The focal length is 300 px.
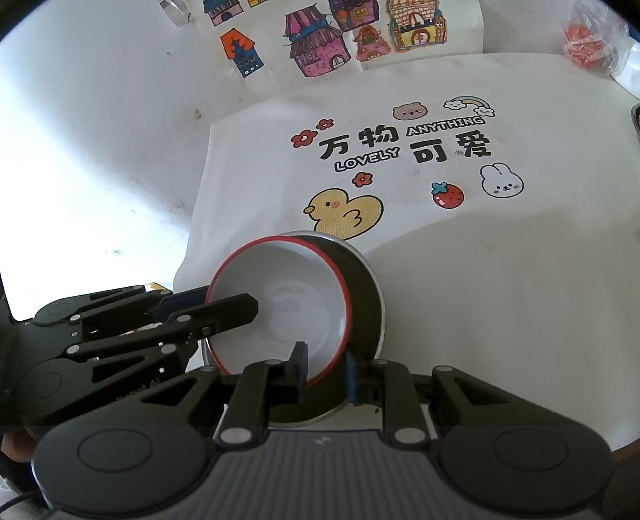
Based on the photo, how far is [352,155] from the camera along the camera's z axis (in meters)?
0.284

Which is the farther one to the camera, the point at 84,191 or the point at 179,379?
the point at 84,191

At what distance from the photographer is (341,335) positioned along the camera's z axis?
142mm

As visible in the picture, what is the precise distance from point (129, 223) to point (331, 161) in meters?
0.618

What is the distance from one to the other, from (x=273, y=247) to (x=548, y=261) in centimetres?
20.1

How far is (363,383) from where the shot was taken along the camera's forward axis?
98mm

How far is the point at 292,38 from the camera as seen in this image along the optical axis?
30.0 centimetres

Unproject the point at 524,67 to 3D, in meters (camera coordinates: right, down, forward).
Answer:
(0.279, -0.293, 0.260)

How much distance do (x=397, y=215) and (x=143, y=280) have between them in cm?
100.1

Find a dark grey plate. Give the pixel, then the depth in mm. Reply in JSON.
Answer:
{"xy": [366, 296], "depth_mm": 148}

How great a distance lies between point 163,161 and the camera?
0.479 meters

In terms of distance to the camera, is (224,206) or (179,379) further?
(224,206)

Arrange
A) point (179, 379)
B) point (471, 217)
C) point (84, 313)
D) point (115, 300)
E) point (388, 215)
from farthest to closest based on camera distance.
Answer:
point (388, 215), point (471, 217), point (115, 300), point (84, 313), point (179, 379)

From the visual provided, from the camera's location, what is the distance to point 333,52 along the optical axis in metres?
0.327

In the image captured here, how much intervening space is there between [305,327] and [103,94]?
0.510 meters

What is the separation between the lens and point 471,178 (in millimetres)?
229

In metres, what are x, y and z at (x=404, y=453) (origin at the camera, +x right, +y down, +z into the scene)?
(0.016, 0.035, 0.050)

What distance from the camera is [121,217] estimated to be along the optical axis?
2.001ft
